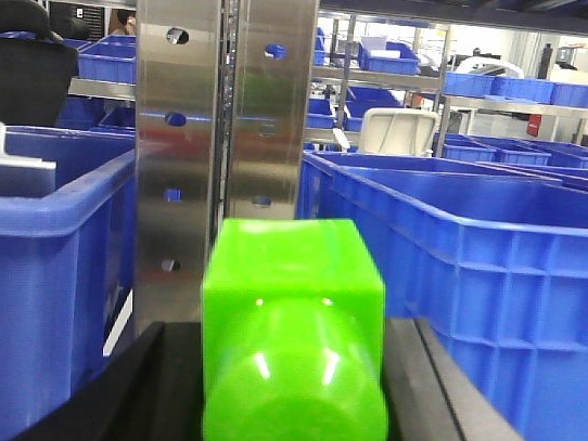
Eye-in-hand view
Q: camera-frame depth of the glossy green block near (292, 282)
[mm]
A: The depth is 90 mm.
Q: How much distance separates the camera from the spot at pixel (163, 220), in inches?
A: 13.3 in from the camera.
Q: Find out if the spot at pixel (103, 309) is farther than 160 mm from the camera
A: Yes.
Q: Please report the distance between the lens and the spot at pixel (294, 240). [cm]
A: It's 10.5 cm away.
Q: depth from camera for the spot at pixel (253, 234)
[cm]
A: It's roughly 10.7 cm from the lens.
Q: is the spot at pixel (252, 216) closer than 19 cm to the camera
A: No.
